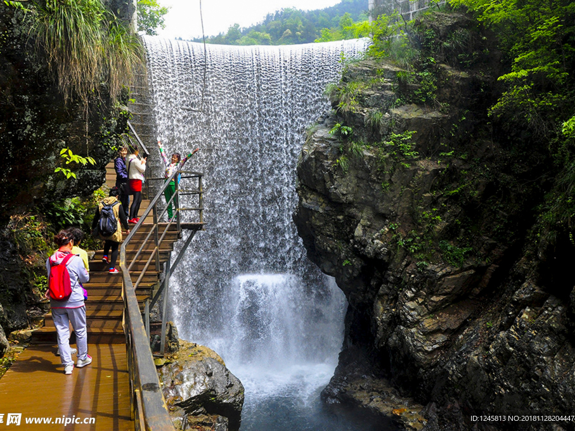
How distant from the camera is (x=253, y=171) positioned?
1418 centimetres

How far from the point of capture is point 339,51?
49.2ft

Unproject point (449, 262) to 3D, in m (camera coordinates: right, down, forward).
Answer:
(3.77, 1.10, 9.35)

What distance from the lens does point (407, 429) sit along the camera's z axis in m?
8.66

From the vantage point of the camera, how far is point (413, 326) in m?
9.12

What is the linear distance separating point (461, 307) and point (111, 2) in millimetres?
10299

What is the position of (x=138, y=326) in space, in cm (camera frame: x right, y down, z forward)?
(-99, 74, 267)

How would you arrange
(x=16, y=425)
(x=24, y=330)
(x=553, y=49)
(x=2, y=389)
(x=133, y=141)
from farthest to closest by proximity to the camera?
1. (x=133, y=141)
2. (x=553, y=49)
3. (x=24, y=330)
4. (x=2, y=389)
5. (x=16, y=425)

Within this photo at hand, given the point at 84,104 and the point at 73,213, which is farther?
the point at 73,213

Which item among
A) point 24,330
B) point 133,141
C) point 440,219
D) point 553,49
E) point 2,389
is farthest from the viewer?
point 133,141

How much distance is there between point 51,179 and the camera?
648cm

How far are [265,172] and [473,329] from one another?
27.3ft

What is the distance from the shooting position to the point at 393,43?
38.2 feet

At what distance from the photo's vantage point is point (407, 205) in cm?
1005

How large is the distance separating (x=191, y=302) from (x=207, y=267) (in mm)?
1269

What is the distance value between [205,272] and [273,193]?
11.7 ft

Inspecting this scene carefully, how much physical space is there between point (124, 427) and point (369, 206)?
794cm

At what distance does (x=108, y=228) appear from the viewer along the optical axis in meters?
6.13

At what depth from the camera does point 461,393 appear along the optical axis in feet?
27.0

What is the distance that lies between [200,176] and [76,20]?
11.0ft

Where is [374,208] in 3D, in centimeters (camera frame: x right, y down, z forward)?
(220, -17, 1020)

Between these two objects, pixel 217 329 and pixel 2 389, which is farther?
pixel 217 329

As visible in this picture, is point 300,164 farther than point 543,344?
Yes
